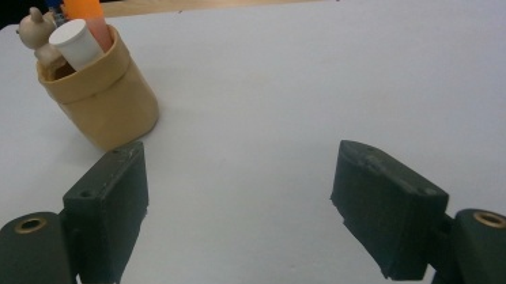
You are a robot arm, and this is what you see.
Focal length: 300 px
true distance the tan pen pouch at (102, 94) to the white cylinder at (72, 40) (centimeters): 4.0
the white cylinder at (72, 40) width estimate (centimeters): 2.3
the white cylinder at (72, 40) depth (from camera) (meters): 0.185
